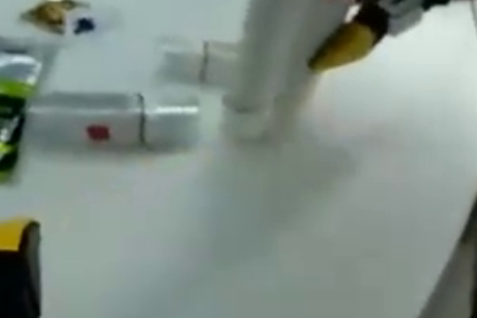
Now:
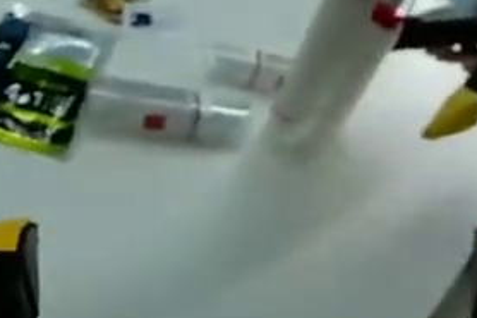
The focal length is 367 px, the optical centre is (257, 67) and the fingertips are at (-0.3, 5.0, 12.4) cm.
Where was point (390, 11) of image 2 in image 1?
out of view
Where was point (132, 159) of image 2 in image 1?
[81, 175]
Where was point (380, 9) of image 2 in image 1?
out of view
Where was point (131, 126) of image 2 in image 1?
[76, 140]
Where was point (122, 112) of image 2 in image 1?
[65, 127]
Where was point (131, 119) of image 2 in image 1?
[74, 133]
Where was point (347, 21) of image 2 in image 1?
out of view
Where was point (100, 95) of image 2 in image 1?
[39, 112]
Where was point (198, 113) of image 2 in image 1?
[143, 117]
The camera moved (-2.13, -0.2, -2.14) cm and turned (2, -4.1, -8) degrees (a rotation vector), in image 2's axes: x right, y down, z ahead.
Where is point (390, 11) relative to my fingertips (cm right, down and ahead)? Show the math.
Same point in image 1: out of view, so can't triangulate
Estimated depth ≈ 25.7 cm
Right of the camera ≈ 9.8 cm
Down from the camera ≈ -4.2 cm
From the fingertips = (right, down, depth) − fingertips = (9.8, -4.2, 25.7) − (-0.3, 5.0, 12.4) = (10.1, -9.2, 13.3) cm
Is that point where the fingertips would close? no
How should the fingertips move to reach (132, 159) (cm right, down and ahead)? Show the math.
Same point in image 1: (81, 175)
Lens distortion: too large to triangulate
Estimated depth ≈ 23.9 cm
Right of the camera ≈ -8.7 cm
Down from the camera ≈ 6.3 cm
From the fingertips = (right, down, depth) − fingertips = (-8.7, 6.3, 23.9) − (-0.3, 5.0, 12.4) = (-8.4, 1.3, 11.5) cm
Is that point where the fingertips would close? no
